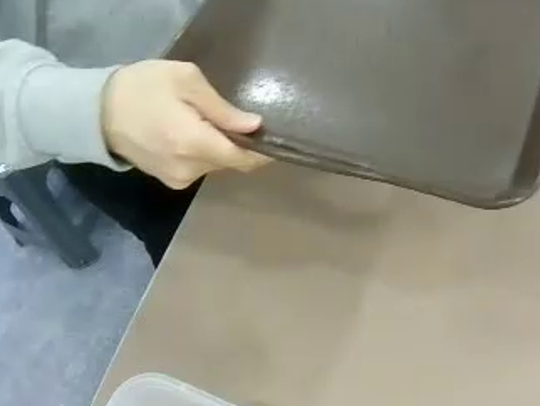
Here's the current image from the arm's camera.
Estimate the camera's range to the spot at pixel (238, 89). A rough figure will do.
Around 0.46 meters.
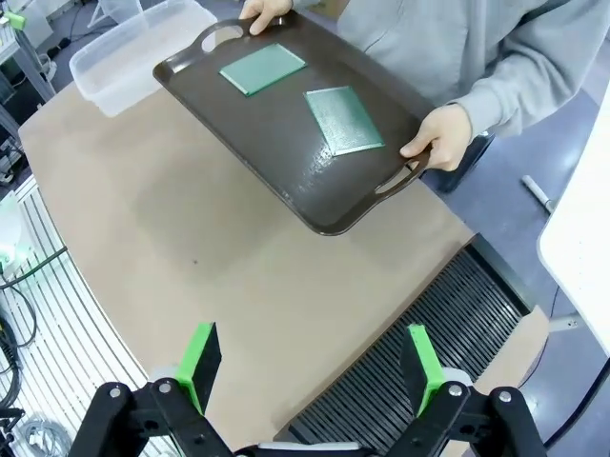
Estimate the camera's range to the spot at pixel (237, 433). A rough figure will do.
Around 0.47 meters.
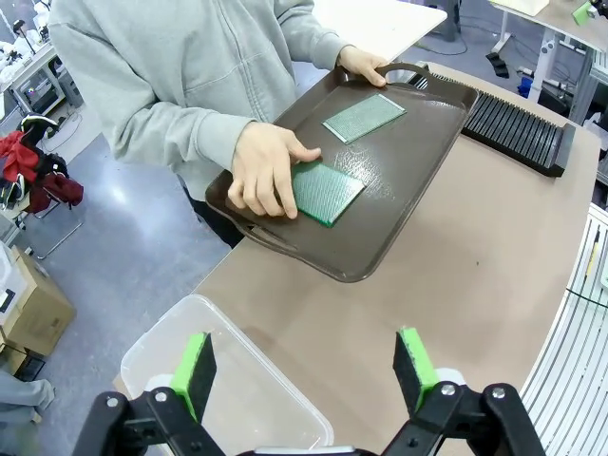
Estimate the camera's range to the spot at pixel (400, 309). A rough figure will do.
Around 0.56 meters.
